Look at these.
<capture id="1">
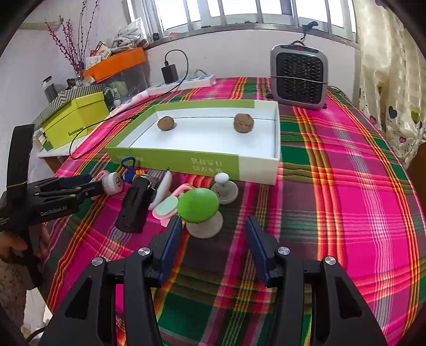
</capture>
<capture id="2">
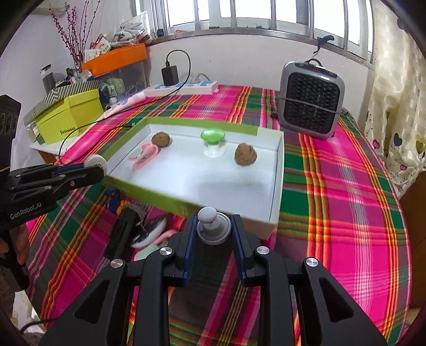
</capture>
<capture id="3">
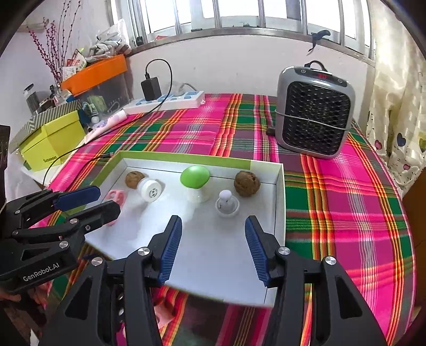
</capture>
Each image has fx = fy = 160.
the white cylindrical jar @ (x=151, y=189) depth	19 cm
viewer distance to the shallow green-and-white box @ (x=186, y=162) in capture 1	18 cm
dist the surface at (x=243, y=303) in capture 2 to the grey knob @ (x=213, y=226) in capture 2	8 cm
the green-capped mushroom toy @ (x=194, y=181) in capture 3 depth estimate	17 cm
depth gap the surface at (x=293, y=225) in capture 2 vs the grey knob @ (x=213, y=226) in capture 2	5 cm
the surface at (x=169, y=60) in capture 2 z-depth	53 cm
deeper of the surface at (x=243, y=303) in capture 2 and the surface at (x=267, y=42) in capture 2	the surface at (x=267, y=42) in capture 2
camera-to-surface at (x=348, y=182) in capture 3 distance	18 cm
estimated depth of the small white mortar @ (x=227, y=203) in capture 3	16 cm
